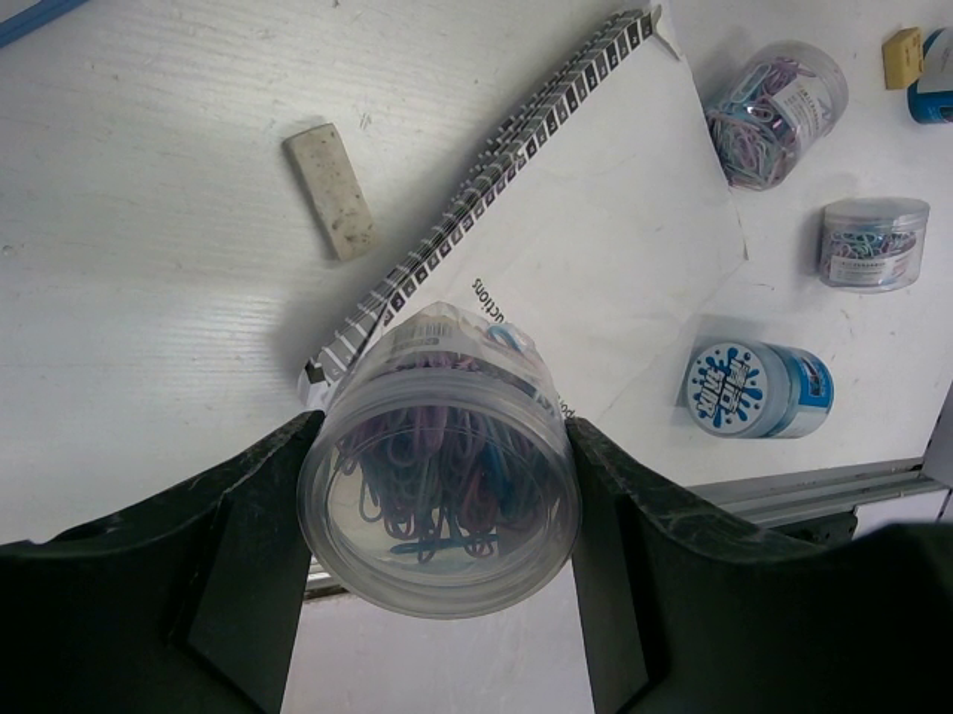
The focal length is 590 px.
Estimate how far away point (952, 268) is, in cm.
52.6
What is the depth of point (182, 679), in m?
0.076
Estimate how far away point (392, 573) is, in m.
0.125
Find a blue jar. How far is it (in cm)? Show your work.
Location: (749, 390)
Opposite edges: (759, 344), (759, 438)
Span in the image = 438 - 344 = 94 px
True span ~ 5.8 cm
Depth = focal length * true span / span in the image = 590 * 5.8 / 94 = 36.4 cm
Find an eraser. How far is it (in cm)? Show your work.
Location: (316, 152)
Opposite edges: (308, 131), (363, 253)
Span in the image = sqrt((363 - 308)**2 + (253 - 131)**2) = 134 px
True span ~ 5.3 cm
Depth = focal length * true span / span in the image = 590 * 5.3 / 134 = 23.3 cm
